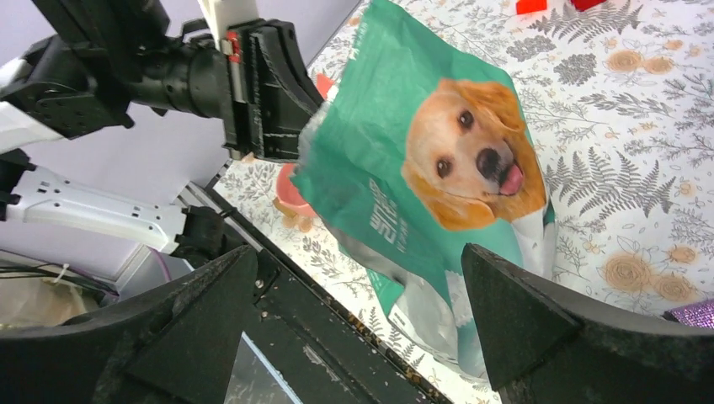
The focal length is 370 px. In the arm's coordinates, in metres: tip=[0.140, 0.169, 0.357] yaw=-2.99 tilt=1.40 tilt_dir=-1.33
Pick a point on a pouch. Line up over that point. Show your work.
Pouch: at (418, 178)
Going straight down, the gripper lands at: (497, 352)
Gap right in the picture: about 0.002 m
Gap up in the picture: about 0.086 m
Picture right, in the arm's axes = (cos(yaw), sin(yaw)) = (cos(-2.99), sin(-2.99)) = (-0.989, -0.151)
Picture up, in the arm's axes = (-sin(yaw), cos(yaw)) = (0.151, -0.989)
Move = gap right * picture right + gap up * picture up = 0.002 * (-0.989, -0.151) + 0.086 * (0.151, -0.989) = (0.011, -0.085) m
Goal = tip + move = (0.140, 0.169) + (0.011, -0.085) = (0.151, 0.084) m
Length of the move = sqrt(0.011^2 + (-0.085)^2) = 0.086 m
Already lined up (within 0.02 m)? 0.086 >= 0.02, so no
